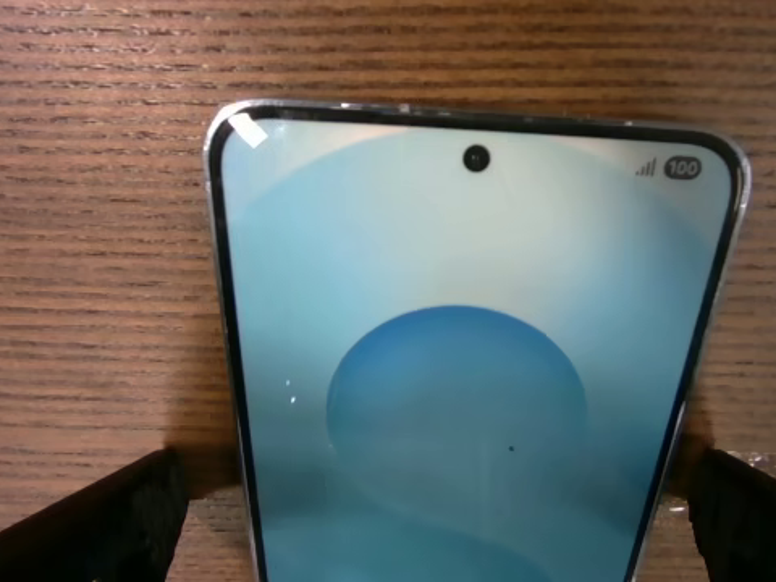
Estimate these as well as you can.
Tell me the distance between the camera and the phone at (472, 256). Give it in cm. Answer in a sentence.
I'd estimate 7.3 centimetres.
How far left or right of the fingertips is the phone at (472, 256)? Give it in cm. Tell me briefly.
Should be 0.5 centimetres to the right.
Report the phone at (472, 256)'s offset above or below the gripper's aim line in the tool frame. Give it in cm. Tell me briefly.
Around 4.5 centimetres up, I think.
